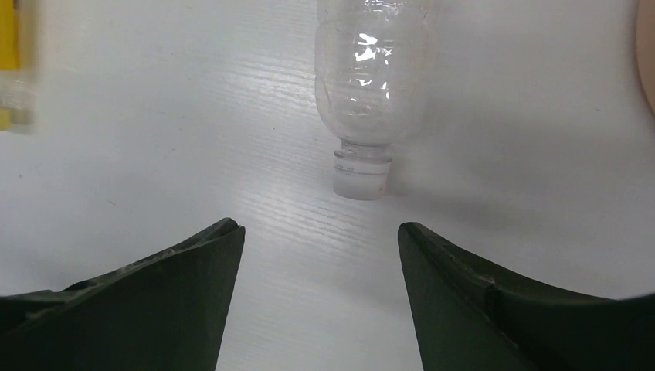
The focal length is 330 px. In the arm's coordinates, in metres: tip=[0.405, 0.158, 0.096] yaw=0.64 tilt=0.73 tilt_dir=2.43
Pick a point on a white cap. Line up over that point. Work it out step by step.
White cap: pixel (360, 175)
Going straight down, the gripper lands at: (344, 192)
Error right in the picture ≈ 0.014 m
Error up in the picture ≈ 0.017 m
Picture right, in the arm's axes = (cos(yaw), sin(yaw)) = (cos(0.64), sin(0.64)) = (0.802, 0.597)
Picture up, in the arm's axes = (-sin(yaw), cos(yaw)) = (-0.597, 0.802)
Move = error right × picture right + error up × picture up = 0.014 × (0.802, 0.597) + 0.017 × (-0.597, 0.802) = (0.001, 0.022) m
Target = tip + move = (0.405, 0.158) + (0.001, 0.022) = (0.406, 0.180) m
Length of the move = √(0.001² + 0.022²) = 0.022 m
Already lined up (within 0.02 m)? 0.022 ≥ 0.02, so no
